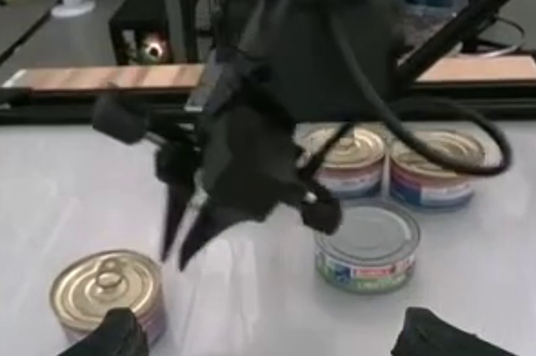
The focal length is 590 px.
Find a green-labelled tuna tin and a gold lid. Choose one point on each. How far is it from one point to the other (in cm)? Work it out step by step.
Green-labelled tuna tin: pixel (364, 258), depth: about 46.6 cm
Gold lid: pixel (109, 280), depth: about 45.8 cm
Gap in the image plane: about 20.0 cm
Depth gap = 46.6 - 45.8 = 0.8 cm
Distance = sqrt(gap in the image plane^2 + depth gap^2) = sqrt(20.0^2 + 0.8^2) = 20.0 cm
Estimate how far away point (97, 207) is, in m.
0.624
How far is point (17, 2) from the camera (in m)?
4.425
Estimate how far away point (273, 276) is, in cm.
51.1
